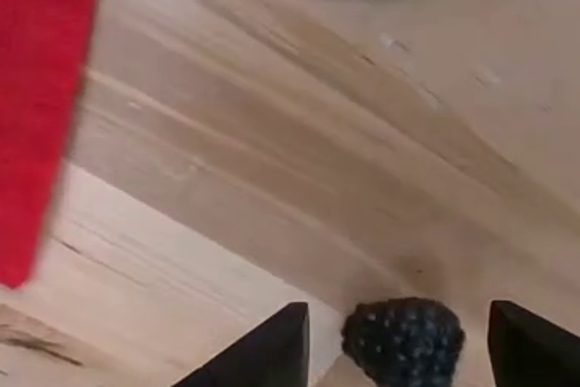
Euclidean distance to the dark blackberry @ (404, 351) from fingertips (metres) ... 0.009
